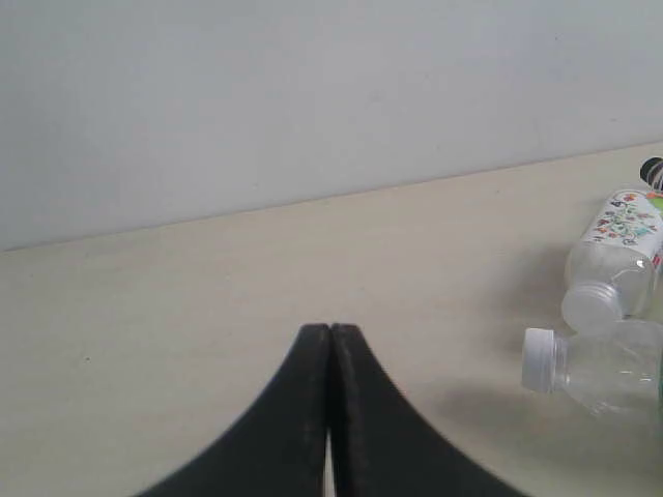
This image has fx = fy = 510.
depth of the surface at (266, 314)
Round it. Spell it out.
Forty-four centimetres.
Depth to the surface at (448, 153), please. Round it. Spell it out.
Fifty-eight centimetres.
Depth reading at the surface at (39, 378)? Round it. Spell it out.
Forty-two centimetres.
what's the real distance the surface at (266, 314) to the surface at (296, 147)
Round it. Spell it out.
Twenty centimetres.
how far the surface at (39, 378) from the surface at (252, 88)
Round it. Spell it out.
Thirty-two centimetres.
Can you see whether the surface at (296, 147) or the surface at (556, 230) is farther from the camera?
The surface at (296, 147).
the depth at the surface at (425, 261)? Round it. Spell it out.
Forty-seven centimetres.
